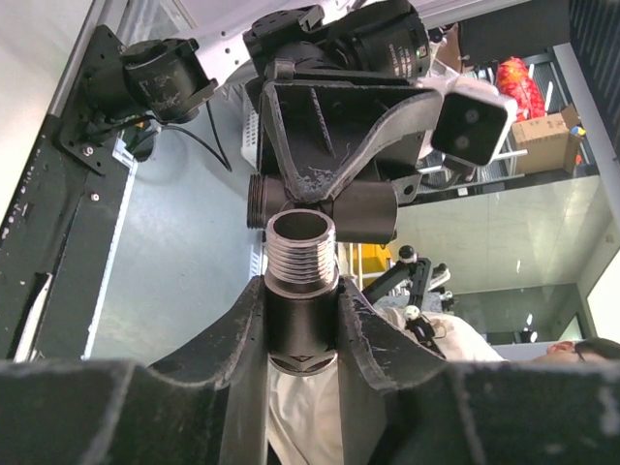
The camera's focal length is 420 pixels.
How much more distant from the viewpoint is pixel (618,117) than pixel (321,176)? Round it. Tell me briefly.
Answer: Something like 3.57 m.
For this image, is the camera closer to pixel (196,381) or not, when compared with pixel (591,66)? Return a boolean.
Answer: true
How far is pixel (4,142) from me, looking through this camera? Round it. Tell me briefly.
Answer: About 0.40 m from the camera.
